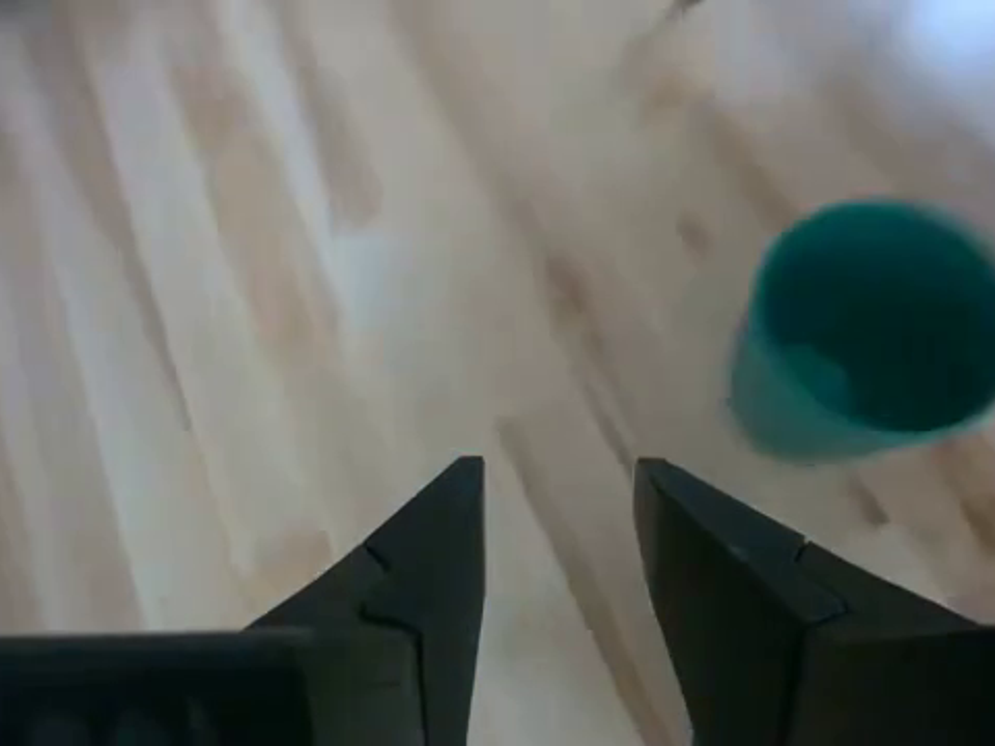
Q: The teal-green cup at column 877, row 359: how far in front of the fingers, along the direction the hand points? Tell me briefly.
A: About 16cm, forward only.
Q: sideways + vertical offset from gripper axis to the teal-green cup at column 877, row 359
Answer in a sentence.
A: The gripper should go 14cm to the right and 4cm down.
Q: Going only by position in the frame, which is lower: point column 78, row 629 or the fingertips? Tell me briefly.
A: Point column 78, row 629 is lower in the frame.
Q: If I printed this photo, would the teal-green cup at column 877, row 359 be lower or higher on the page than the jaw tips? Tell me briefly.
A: In the photo, the teal-green cup at column 877, row 359 appears higher than the jaw tips.
